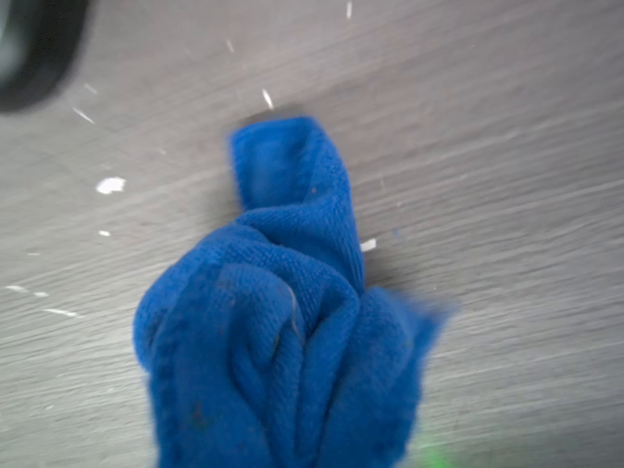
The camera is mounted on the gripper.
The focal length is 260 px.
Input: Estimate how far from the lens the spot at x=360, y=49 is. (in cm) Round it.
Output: 10 centimetres
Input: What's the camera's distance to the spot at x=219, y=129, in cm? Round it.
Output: 11 centimetres
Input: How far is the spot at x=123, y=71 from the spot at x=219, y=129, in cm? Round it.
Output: 4 centimetres
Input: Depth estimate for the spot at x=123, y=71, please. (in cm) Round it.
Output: 10 centimetres
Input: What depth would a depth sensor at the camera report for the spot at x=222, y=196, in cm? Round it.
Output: 11 centimetres
